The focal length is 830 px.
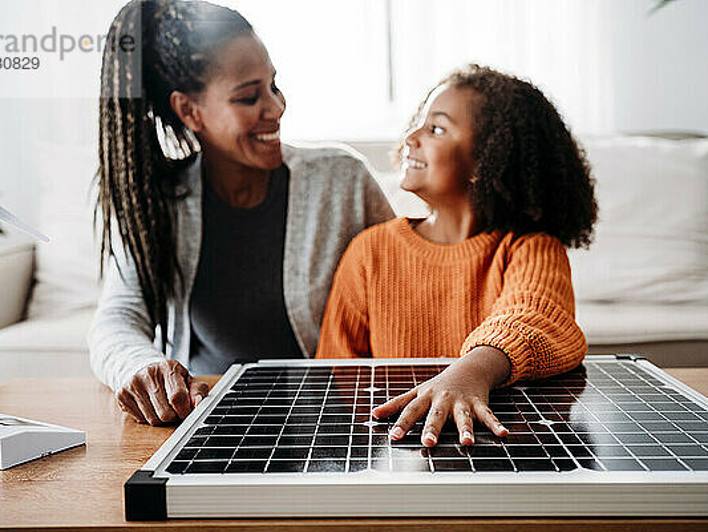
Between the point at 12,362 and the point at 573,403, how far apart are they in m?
1.35

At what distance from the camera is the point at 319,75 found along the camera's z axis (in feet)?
7.88

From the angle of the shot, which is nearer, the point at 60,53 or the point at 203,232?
the point at 203,232

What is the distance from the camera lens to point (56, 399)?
3.13 ft

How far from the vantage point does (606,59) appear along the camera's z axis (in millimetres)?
2378

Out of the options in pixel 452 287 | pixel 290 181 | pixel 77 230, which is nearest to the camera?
pixel 452 287

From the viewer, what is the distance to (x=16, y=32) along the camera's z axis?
2.02 meters

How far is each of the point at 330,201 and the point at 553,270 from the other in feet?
1.50

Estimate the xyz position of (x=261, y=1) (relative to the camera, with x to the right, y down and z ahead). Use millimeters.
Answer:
(-248, -703, 2219)

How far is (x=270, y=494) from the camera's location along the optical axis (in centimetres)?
54

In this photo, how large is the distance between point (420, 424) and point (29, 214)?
204cm

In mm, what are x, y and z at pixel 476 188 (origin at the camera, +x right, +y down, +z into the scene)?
(180, -115, 1234)

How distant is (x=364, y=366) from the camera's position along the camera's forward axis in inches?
37.6

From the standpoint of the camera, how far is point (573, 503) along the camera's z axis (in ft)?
1.75

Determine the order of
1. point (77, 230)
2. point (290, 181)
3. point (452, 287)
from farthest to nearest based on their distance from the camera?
1. point (77, 230)
2. point (290, 181)
3. point (452, 287)

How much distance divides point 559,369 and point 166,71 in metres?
0.83

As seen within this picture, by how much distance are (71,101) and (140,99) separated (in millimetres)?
1084

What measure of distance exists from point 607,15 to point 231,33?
54.8 inches

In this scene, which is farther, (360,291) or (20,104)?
(20,104)

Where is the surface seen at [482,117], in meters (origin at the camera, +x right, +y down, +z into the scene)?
(0.19, -0.22, 1.26)

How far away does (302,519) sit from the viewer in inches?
21.4

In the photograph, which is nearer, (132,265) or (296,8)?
(132,265)

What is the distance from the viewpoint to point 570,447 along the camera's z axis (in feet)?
2.03
